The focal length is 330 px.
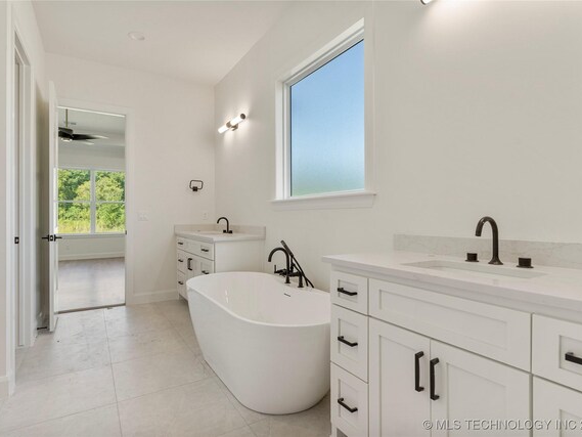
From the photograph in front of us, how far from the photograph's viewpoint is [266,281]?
2703 millimetres

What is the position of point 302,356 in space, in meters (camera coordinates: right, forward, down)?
(0.05, 1.59, 0.67)

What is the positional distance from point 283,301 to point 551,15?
210 centimetres

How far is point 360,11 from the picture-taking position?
6.79 feet

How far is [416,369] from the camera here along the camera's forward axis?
1.09 meters

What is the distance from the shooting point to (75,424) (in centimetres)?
163

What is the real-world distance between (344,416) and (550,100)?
58.8 inches

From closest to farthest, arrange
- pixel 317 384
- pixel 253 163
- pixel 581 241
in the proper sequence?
pixel 581 241
pixel 317 384
pixel 253 163

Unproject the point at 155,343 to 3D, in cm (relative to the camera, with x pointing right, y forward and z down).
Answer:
(-112, 269, 103)

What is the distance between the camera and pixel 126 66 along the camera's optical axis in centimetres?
379

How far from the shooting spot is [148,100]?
3966mm

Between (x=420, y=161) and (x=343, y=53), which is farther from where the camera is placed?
(x=343, y=53)

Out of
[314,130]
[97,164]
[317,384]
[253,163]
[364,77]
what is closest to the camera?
[317,384]

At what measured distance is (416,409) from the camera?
3.68 feet

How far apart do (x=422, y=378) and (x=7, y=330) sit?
223 cm

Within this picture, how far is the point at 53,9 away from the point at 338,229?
9.89 feet

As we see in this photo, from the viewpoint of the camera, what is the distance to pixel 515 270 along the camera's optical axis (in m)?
1.22

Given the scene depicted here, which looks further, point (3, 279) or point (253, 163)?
point (253, 163)

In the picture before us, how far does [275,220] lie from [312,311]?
108 cm

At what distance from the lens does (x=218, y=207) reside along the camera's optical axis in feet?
14.1

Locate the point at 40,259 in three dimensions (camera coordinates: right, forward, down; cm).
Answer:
(-246, 316, 40)

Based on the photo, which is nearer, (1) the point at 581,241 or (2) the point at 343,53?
(1) the point at 581,241

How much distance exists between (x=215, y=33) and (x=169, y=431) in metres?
3.21
